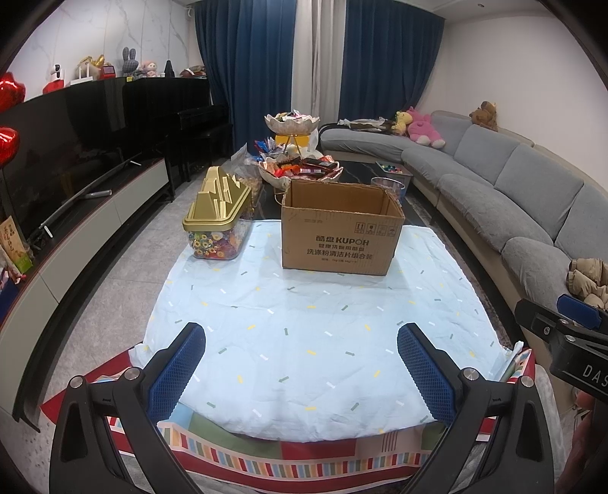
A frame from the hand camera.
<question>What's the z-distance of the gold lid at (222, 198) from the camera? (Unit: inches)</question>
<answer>Maybe 19.3 in.</answer>
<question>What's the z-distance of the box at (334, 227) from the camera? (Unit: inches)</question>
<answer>Maybe 16.7 in.</answer>
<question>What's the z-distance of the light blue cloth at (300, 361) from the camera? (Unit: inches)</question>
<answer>Maybe 13.4 in.</answer>
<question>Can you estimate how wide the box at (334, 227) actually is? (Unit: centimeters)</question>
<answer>22.7 cm or so.</answer>
